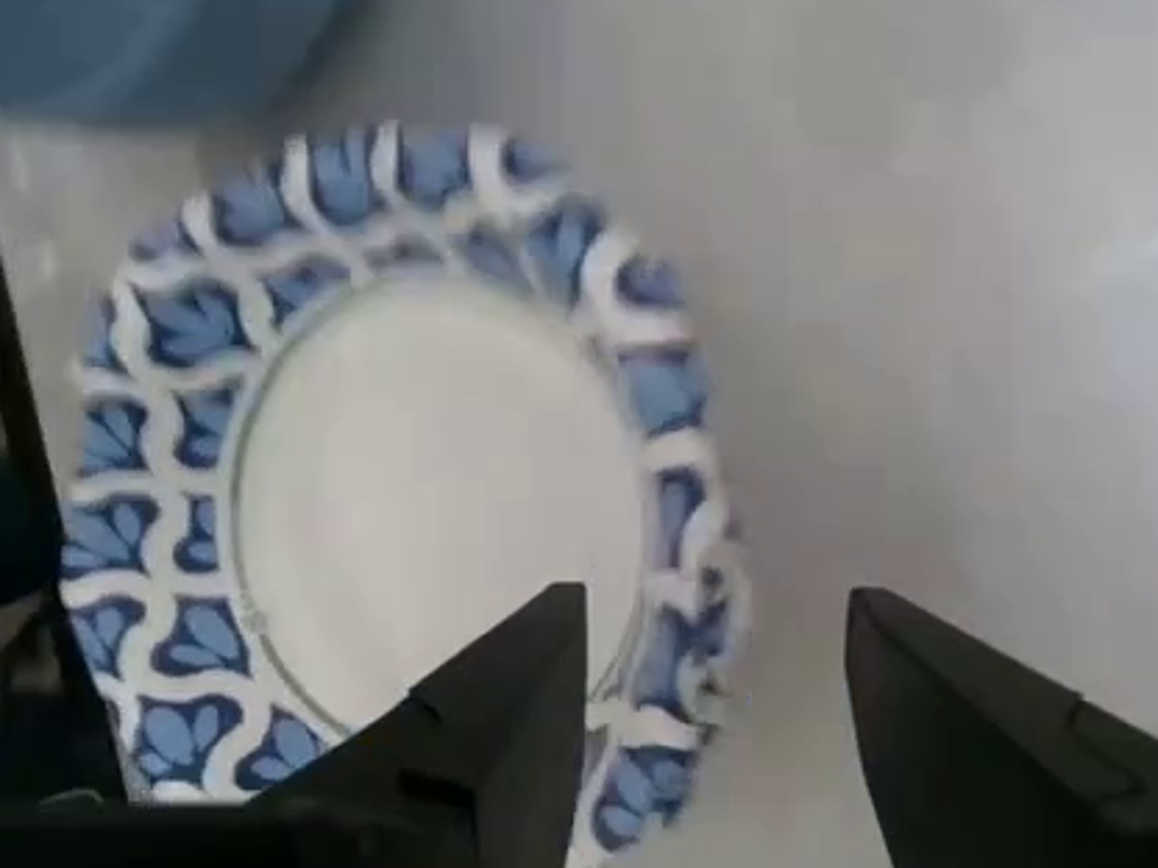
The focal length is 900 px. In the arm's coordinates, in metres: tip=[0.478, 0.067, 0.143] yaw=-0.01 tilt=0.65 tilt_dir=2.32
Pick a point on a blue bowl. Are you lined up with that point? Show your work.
Blue bowl: at (193, 12)
Where the gripper would land, going straight down: (901, 590)
Offset right in the picture: about -0.157 m
Offset up in the picture: about 0.148 m
Picture right, in the arm's axes = (cos(yaw), sin(yaw)) = (cos(-0.01), sin(-0.01)) = (1.000, -0.010)
Picture up, in the arm's axes = (-sin(yaw), cos(yaw)) = (0.010, 1.000)
Move = offset right * picture right + offset up * picture up = -0.157 * (1.000, -0.010) + 0.148 * (0.010, 1.000) = (-0.156, 0.150) m
New position = tip + move = (0.478, 0.067) + (-0.156, 0.150) = (0.322, 0.217) m
Length of the move = sqrt((-0.156)^2 + 0.150^2) = 0.216 m
Lined up (within 0.02 m)? 0.216 >= 0.02, so no
